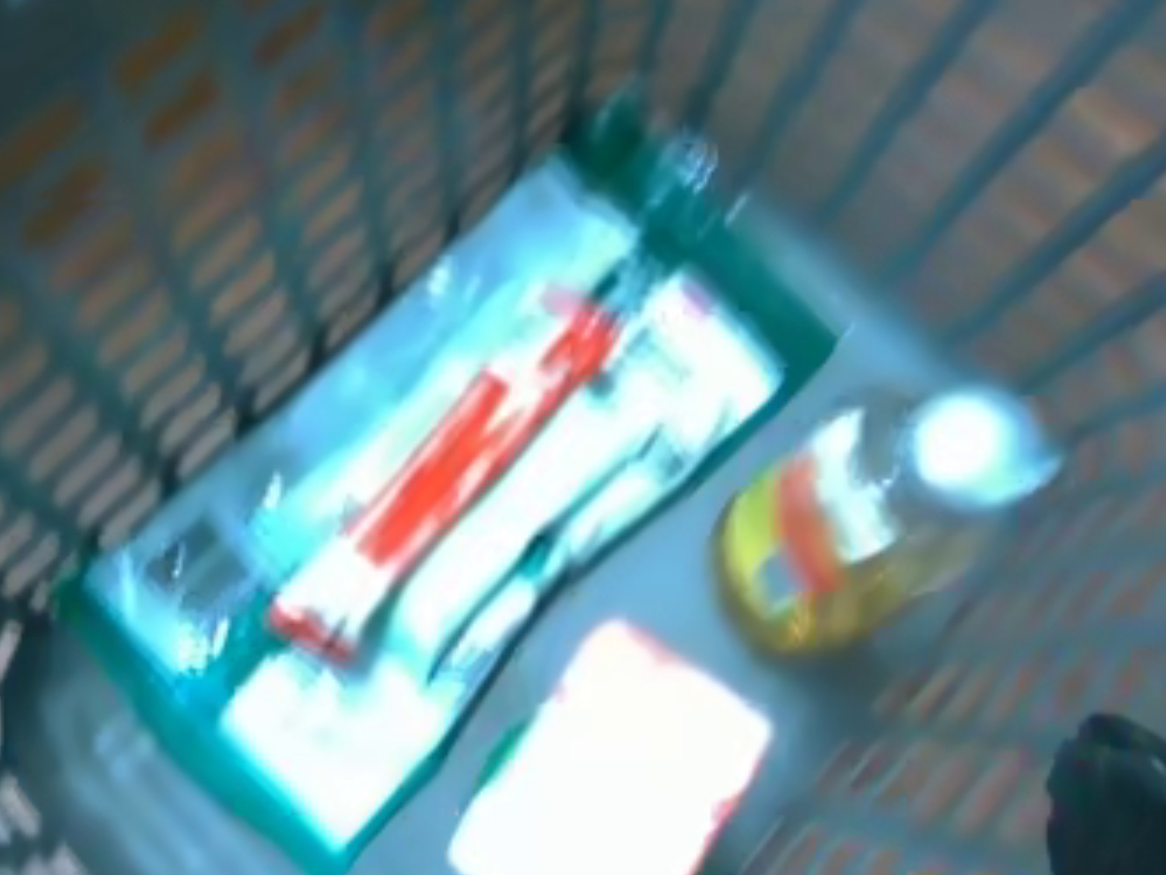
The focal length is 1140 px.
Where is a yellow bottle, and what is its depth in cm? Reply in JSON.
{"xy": [859, 526], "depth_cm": 31.2}
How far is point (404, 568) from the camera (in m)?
0.380
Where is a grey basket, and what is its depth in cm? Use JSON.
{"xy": [1101, 19], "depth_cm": 31.3}
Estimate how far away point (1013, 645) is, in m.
0.348
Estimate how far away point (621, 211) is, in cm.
45.2
